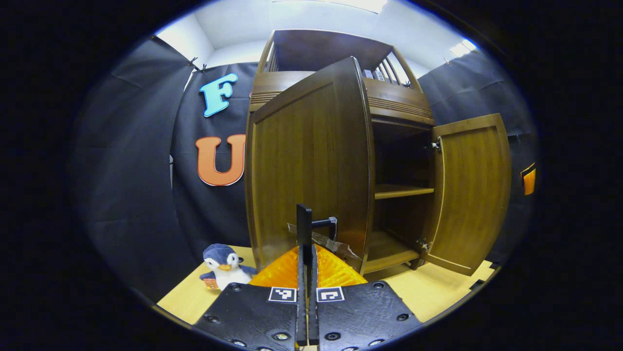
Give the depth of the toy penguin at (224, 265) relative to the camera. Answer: 28.6 cm
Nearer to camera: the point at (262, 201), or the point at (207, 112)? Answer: the point at (262, 201)
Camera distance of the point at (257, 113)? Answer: 28.8 cm
